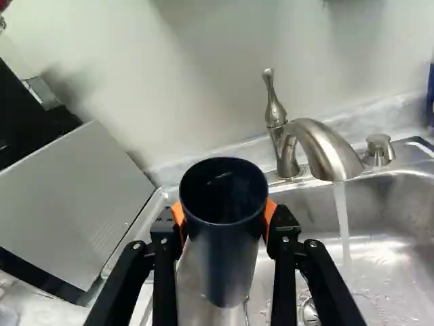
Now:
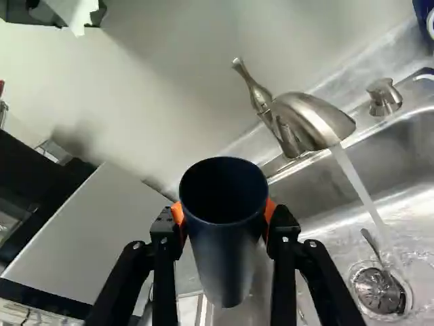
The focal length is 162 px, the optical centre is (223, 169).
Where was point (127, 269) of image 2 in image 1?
on the gripper
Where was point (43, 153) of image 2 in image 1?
[28, 89]
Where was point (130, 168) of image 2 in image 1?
[117, 136]
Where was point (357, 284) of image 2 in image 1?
[306, 307]
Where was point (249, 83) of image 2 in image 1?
[270, 96]
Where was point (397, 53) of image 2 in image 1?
[399, 116]
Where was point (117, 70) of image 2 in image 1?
[141, 32]
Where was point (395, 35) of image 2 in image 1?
[404, 100]
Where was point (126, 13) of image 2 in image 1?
out of view
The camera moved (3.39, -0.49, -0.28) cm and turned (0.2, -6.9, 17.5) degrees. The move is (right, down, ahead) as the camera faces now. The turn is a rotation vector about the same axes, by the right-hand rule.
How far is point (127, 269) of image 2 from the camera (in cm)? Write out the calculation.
Match in image 1: it moves with the camera, so can't triangulate
Depth by eye ~ 10.2 cm
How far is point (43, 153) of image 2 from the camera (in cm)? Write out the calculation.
Match in image 1: (28, 89)
Lens distortion: too large to triangulate
Depth by eye ~ 43.9 cm
